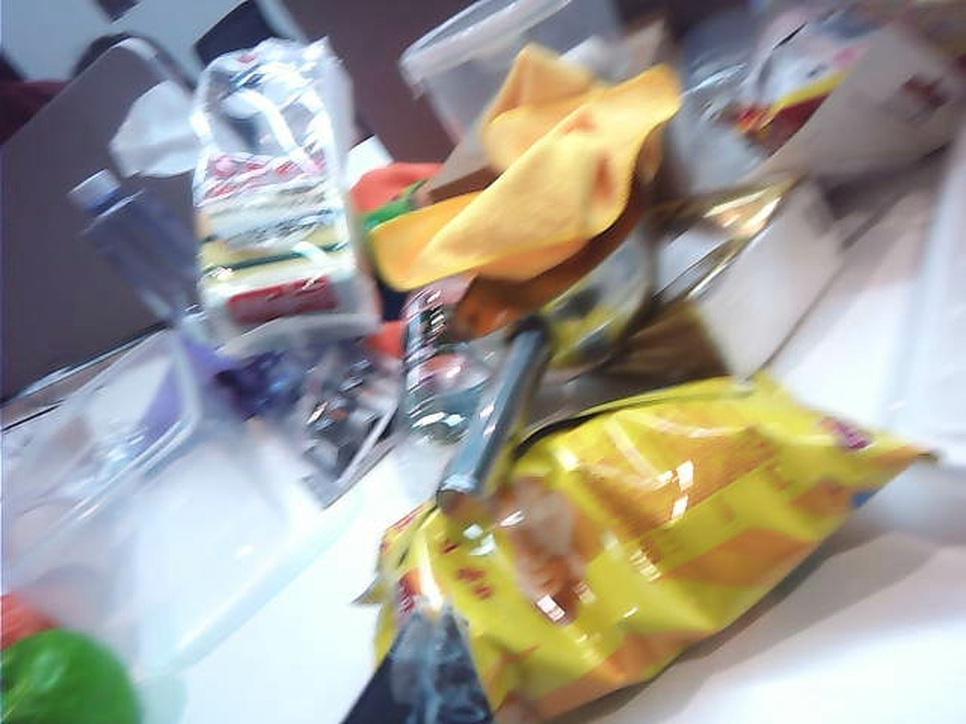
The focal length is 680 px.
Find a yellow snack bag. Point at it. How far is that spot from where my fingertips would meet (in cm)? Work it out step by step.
Where the fingertips would meet: pixel (427, 626), depth ≈ 9.6 cm
Yellow snack bag: pixel (655, 512), depth ≈ 22.1 cm
Forward = object depth − fingertip depth = 22.1 − 9.6 = 12.5 cm
Right of the fingertips ≈ 6.2 cm
Down from the fingertips ≈ 1.2 cm
Straight-line distance = √(forward² + right² + down²) = √(12.5² + 6.2² + 1.2²) = 14.0 cm
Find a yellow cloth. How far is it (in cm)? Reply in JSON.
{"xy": [565, 136], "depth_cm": 37.8}
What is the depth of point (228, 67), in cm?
60.8
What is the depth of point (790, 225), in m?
0.32
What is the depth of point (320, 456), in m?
0.48
